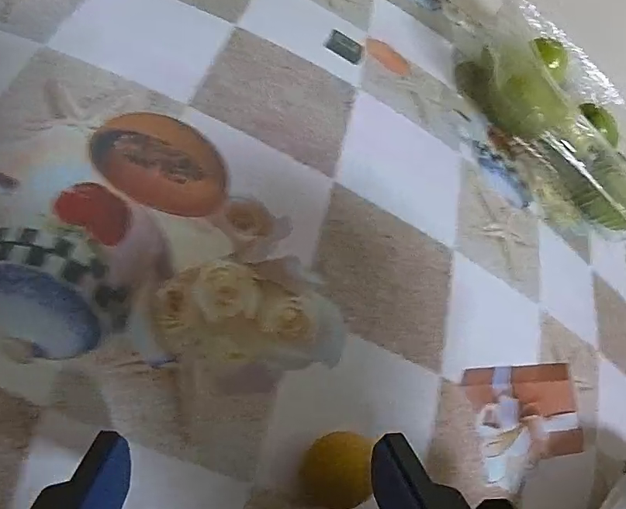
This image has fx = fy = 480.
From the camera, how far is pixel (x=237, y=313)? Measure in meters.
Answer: 0.155 meters
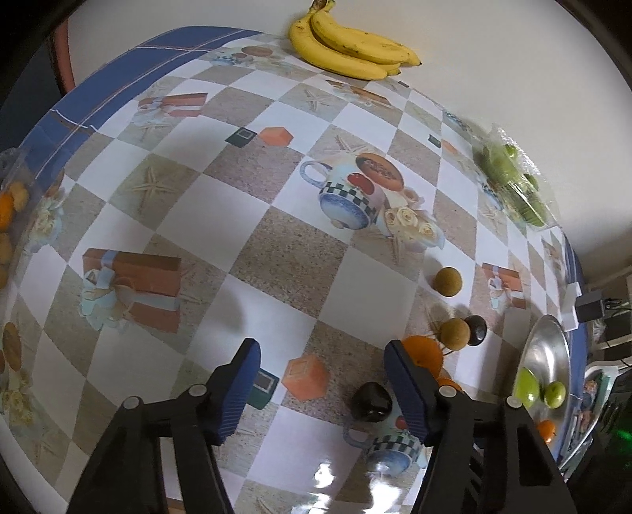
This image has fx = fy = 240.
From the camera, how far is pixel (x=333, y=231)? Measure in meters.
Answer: 0.183 meters
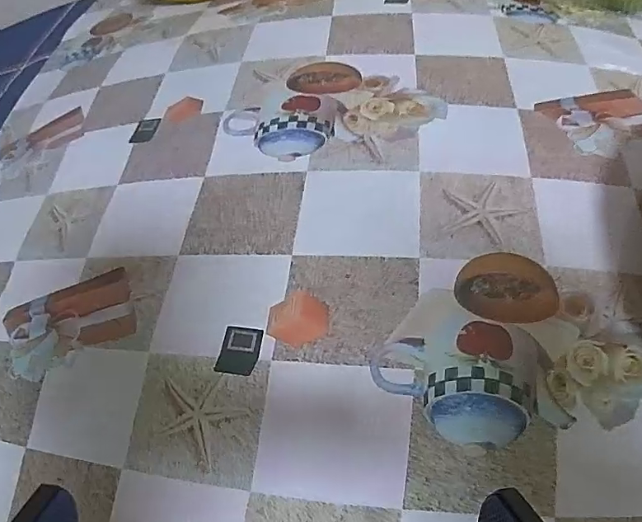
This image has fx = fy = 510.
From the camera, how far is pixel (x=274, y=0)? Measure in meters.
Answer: 0.443 meters
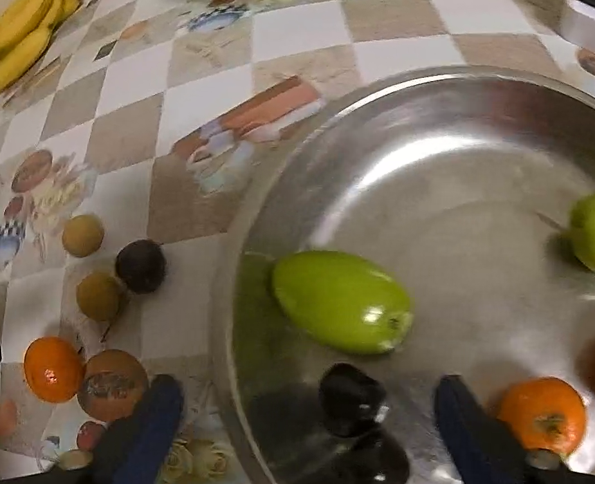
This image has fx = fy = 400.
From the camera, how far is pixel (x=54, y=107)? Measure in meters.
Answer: 0.300 meters
